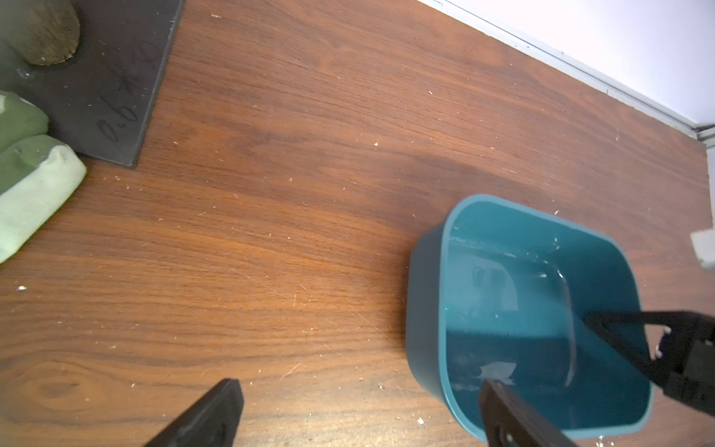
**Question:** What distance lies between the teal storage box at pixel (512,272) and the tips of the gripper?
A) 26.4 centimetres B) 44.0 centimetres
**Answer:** A)

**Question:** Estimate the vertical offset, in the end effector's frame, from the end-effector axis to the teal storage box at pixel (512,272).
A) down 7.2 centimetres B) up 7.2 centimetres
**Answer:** A)

